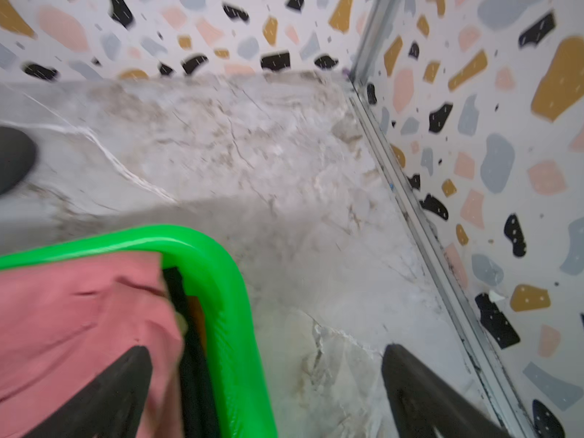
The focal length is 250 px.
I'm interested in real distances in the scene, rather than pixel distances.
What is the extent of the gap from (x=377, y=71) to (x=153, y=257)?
1.621ft

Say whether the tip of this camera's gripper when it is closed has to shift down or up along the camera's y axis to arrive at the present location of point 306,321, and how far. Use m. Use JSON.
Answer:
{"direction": "down", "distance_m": 0.049}

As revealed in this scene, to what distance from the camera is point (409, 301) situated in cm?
28.7

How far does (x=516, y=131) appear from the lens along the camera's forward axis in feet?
0.925

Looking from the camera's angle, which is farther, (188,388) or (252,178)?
(252,178)

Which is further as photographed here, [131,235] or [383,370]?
[131,235]

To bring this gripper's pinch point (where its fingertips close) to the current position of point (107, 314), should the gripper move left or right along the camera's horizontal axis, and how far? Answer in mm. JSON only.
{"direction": "left", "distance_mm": 111}

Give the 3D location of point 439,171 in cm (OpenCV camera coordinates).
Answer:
(21.0, -6.4, 37.7)

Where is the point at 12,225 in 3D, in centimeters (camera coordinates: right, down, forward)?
(-32.1, 0.7, 24.9)

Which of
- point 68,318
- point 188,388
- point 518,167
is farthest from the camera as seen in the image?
point 518,167

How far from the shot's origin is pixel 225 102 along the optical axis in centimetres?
39.2

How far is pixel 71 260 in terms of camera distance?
149 mm

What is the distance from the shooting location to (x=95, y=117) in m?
0.338

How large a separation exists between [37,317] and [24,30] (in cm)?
43.6

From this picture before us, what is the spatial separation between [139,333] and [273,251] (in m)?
0.159

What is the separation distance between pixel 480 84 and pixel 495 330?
10.79 inches

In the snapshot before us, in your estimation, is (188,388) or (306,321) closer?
(188,388)

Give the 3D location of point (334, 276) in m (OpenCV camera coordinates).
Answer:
(0.046, 0.061, 0.286)

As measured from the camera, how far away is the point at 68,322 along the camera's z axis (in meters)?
0.143

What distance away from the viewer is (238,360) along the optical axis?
0.149m

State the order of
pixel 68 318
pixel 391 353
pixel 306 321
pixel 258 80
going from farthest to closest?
pixel 258 80 > pixel 306 321 > pixel 68 318 > pixel 391 353

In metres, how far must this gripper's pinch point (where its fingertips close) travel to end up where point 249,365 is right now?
0.065

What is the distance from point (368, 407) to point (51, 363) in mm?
250

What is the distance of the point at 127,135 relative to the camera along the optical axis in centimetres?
33.1

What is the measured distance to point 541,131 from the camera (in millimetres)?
262

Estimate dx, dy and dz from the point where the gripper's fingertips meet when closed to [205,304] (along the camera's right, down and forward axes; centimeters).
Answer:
(-6.6, 1.9, 11.0)

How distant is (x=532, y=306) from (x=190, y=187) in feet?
1.327
